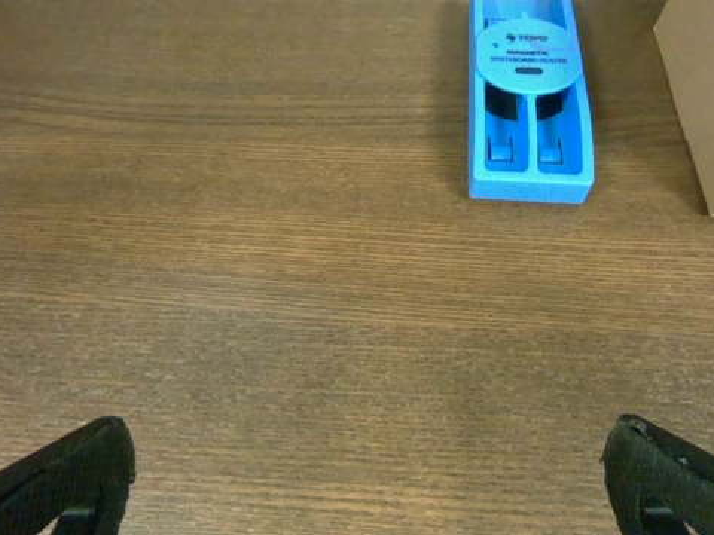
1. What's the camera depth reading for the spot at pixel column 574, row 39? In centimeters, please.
approx. 23.5 cm
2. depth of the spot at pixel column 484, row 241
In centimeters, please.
approx. 21.6 cm
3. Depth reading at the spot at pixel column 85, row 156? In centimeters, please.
approx. 26.1 cm
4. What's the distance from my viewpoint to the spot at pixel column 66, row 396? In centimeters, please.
approx. 19.8 cm
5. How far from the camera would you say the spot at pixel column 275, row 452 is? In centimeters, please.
approx. 18.1 cm
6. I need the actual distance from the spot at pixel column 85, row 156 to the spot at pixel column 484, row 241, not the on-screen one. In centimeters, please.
approx. 21.2 cm
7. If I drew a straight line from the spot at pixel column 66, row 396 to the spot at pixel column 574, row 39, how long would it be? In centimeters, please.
approx. 28.3 cm
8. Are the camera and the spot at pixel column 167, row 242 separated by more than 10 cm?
yep
